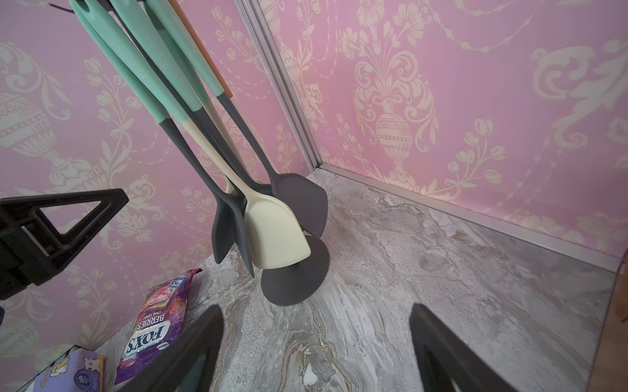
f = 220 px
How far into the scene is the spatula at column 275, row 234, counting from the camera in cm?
29.1 cm.
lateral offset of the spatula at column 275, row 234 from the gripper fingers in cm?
5.3 cm left.
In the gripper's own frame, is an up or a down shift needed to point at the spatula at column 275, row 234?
Down.
